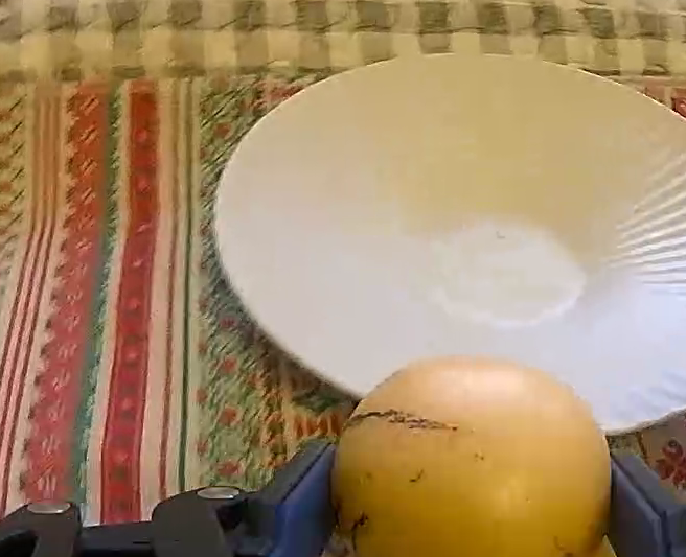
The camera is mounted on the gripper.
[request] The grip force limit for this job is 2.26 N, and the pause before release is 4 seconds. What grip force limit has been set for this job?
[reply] The grip force limit is 2.26 N.
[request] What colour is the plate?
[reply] White
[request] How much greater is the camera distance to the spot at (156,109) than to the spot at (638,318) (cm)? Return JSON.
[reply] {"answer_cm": 8.5}
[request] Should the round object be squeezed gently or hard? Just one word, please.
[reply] Gently
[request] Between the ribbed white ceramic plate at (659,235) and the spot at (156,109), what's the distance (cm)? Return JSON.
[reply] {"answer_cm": 23.2}
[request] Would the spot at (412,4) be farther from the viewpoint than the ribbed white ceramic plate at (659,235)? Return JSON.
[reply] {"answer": true}
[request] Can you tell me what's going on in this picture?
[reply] A gripper holds a round yellow-orange object with dark marks in front of a white plate on a patterned, striped cloth.
